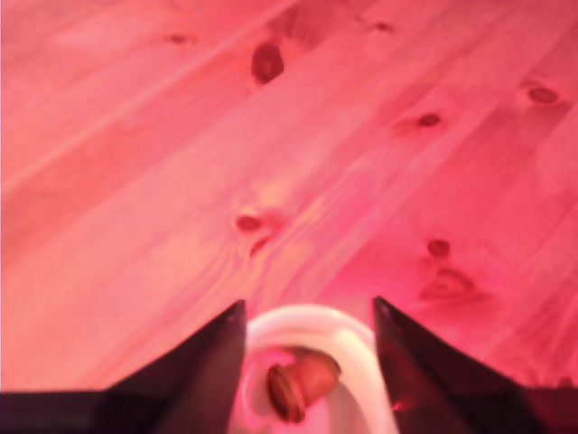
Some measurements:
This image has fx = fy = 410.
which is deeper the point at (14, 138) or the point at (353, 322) It's the point at (14, 138).
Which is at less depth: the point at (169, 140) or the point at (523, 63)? The closer one is the point at (169, 140).
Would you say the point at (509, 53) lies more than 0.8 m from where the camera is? No
